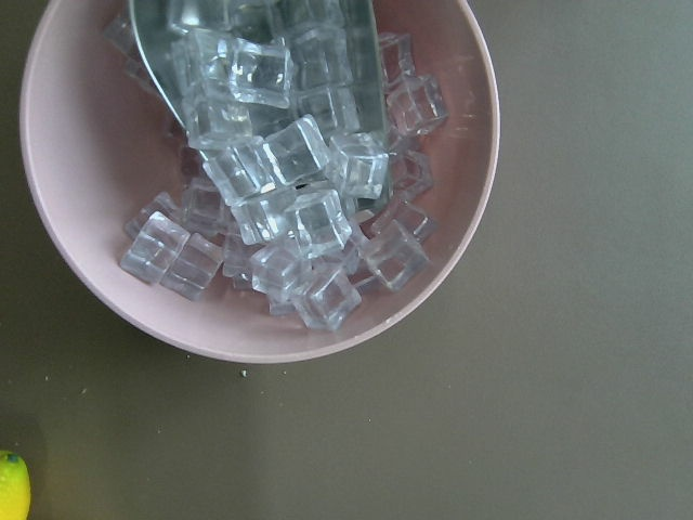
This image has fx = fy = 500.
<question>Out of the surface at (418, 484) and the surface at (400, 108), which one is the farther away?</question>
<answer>It's the surface at (418, 484).</answer>
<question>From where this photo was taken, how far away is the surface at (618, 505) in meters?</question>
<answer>0.322 m or so.</answer>
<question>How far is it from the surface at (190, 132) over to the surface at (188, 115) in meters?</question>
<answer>approx 0.008 m</answer>
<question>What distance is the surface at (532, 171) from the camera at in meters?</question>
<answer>The depth is 0.309 m.</answer>
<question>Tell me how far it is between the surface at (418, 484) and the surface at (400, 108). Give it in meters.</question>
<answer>It's about 0.230 m.</answer>
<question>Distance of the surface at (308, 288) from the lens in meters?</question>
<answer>Depth: 0.232 m.</answer>
